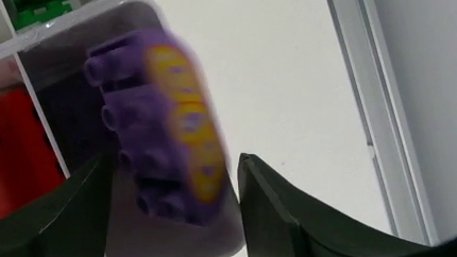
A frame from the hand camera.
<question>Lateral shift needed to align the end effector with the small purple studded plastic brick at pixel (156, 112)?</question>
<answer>Just about 5 mm to the left.</answer>
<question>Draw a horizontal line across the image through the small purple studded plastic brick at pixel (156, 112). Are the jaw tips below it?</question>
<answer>Yes.</answer>
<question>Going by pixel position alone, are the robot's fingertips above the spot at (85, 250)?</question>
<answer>Yes.</answer>
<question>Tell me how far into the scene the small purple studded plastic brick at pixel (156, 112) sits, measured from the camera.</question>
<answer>124 mm or so.</answer>
